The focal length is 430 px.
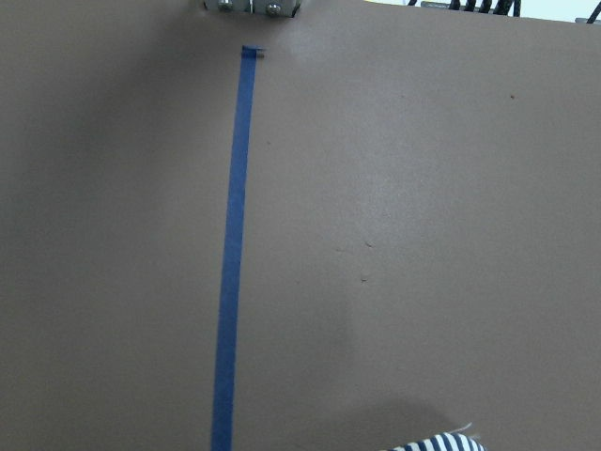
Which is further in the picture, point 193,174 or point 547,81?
point 547,81

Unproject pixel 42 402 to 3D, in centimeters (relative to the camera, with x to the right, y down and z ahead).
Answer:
(-12.4, 8.6, 20.7)

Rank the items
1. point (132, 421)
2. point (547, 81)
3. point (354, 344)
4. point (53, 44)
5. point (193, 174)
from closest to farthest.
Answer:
1. point (132, 421)
2. point (354, 344)
3. point (193, 174)
4. point (53, 44)
5. point (547, 81)

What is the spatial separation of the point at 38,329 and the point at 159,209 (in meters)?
0.086

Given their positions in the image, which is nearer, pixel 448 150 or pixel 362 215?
pixel 362 215

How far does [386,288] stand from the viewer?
9.69 inches

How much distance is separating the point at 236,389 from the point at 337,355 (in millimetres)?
55

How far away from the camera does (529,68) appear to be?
32.0cm

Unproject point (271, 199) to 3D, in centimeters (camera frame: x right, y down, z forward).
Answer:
(-1.8, -1.5, 25.9)

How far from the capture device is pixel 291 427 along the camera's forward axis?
0.215 m

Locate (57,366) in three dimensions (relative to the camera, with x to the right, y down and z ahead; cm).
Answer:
(-12.0, 7.1, 21.4)

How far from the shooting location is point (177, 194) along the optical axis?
0.254 metres

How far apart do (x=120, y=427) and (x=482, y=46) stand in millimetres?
339

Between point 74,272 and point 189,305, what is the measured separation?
0.209 feet

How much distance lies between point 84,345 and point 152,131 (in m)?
0.130

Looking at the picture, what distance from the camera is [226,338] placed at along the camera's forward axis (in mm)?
227

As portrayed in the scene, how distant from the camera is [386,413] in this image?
22.2cm

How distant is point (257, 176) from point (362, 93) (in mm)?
96

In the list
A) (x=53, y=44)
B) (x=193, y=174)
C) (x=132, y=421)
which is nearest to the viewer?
(x=132, y=421)

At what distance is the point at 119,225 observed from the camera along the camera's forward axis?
24.4cm

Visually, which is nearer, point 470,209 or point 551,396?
point 551,396

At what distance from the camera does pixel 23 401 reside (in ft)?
0.677

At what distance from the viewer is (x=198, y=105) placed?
27.9 cm
